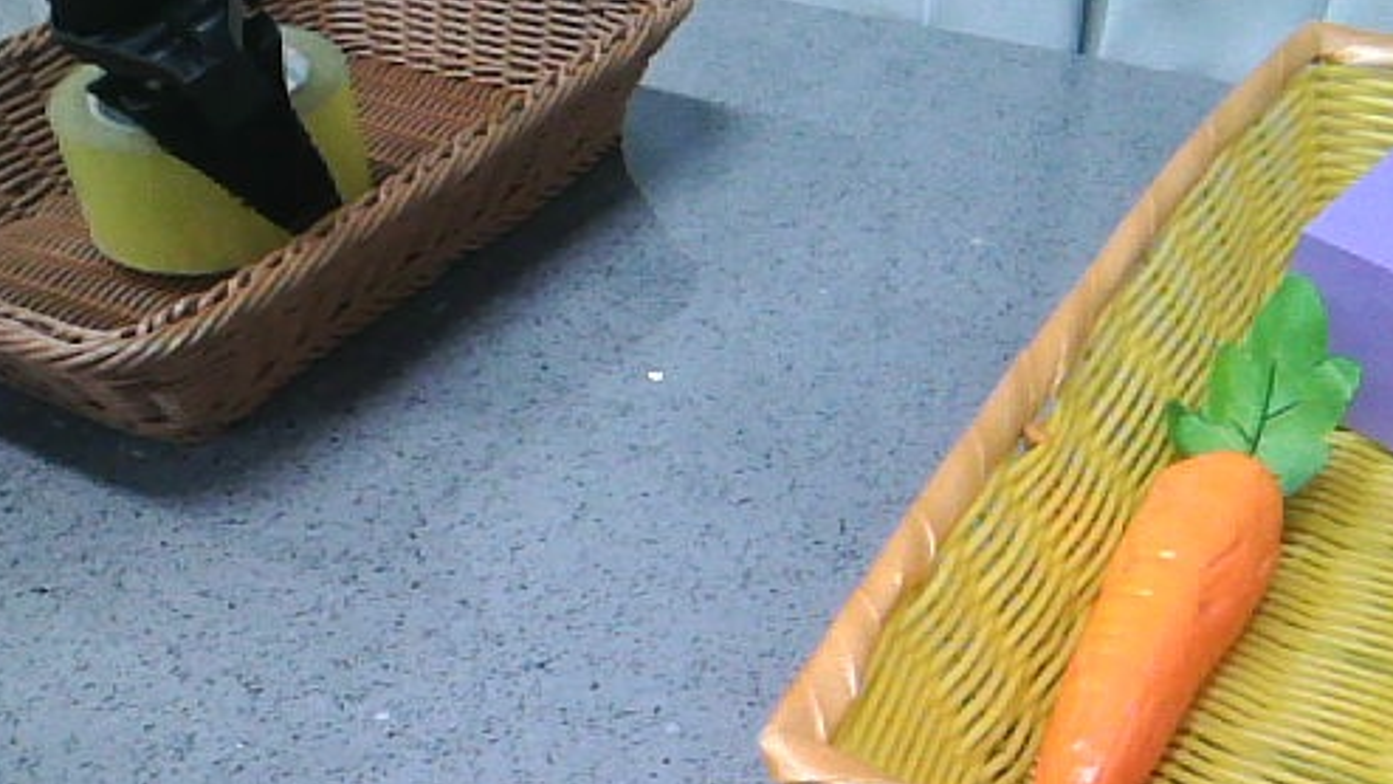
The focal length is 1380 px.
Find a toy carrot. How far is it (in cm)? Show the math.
Pixel: (1185, 579)
Edge pixels: (1123, 536), (1261, 600)
Apparent span = sqrt((1261 - 1123)^2 + (600 - 536)^2) = 152 px
Actual span ≈ 3.8 cm
Depth = focal length * actual span / apparent span = 1380 * 3.8 / 152 = 34.5 cm
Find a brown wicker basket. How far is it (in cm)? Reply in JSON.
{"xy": [497, 52], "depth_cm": 66.0}
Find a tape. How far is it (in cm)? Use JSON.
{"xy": [159, 215], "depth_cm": 50.6}
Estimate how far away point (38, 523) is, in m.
0.453
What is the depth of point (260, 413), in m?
0.493
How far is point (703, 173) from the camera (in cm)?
61.7
